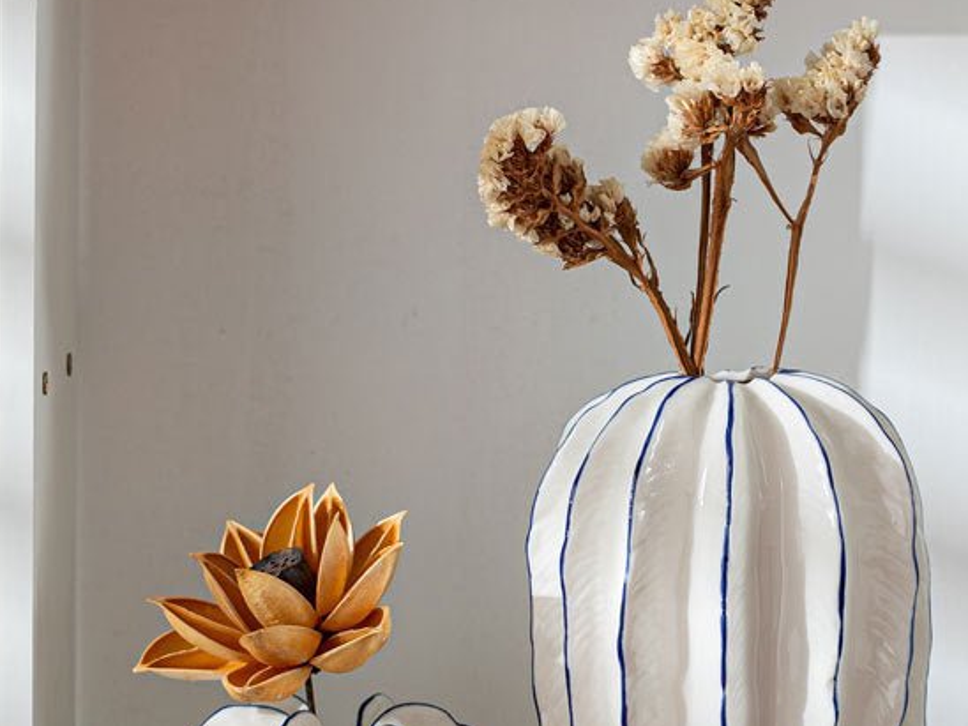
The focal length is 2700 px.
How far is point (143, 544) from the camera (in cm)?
119.1
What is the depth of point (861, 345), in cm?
118.7
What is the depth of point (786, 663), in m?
1.049
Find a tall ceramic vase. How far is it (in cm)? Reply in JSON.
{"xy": [733, 679], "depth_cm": 103.9}
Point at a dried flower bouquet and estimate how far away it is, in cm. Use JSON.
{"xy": [686, 149], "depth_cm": 104.9}
